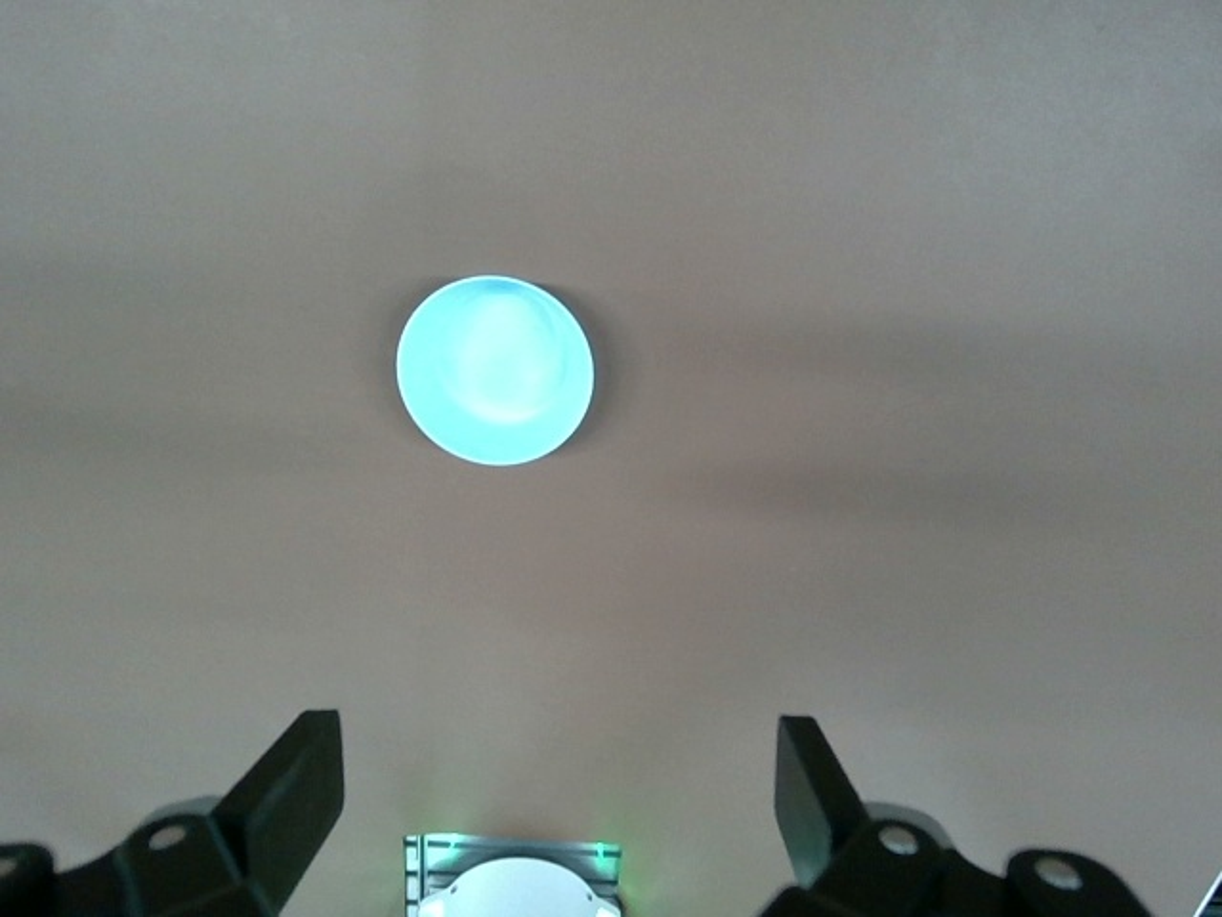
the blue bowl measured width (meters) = 0.121
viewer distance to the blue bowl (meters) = 0.488
